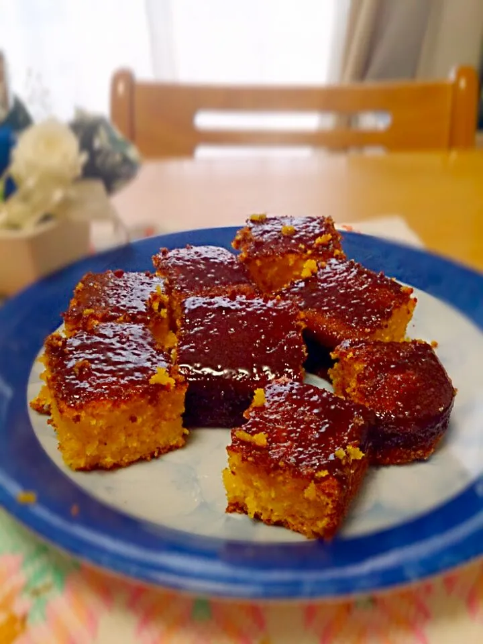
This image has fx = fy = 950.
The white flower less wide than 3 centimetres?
No
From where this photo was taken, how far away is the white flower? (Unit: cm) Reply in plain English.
Approximately 69.4 centimetres.
